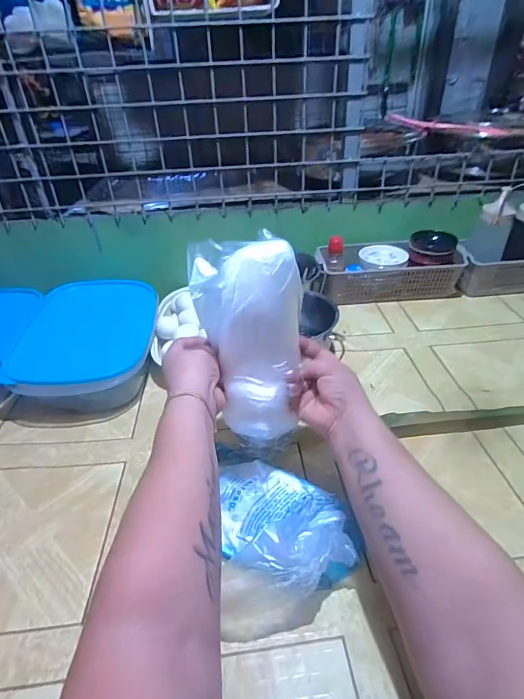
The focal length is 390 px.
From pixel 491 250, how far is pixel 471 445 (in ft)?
1.444

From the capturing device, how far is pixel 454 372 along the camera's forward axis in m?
0.626

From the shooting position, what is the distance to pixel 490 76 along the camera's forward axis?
147.5cm

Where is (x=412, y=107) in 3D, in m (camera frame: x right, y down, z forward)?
(0.586, -0.944, 1.527)

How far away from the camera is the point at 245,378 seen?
46.8cm

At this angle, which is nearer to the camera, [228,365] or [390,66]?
[228,365]

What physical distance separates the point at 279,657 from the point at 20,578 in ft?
0.963

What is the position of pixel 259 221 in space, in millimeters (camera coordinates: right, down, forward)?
(-6, -266, 814)

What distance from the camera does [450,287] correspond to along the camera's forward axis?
806 millimetres

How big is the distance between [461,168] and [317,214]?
0.969 ft

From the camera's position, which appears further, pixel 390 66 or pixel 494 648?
pixel 390 66

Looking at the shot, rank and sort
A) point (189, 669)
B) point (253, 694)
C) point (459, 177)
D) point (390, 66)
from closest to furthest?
point (189, 669), point (253, 694), point (459, 177), point (390, 66)

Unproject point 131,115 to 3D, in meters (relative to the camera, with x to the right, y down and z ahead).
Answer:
(-0.235, -0.421, 0.702)

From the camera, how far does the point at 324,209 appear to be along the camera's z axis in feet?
2.674

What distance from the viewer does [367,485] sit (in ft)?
1.244

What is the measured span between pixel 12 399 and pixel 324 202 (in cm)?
69.3

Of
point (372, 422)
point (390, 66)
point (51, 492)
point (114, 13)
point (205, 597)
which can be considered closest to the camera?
point (205, 597)

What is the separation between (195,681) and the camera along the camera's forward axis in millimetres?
244

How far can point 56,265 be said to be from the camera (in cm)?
82.4

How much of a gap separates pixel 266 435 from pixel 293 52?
25.26 inches

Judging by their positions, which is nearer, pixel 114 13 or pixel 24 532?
pixel 24 532

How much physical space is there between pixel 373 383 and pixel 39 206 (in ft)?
2.353

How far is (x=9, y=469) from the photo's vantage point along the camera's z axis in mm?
563
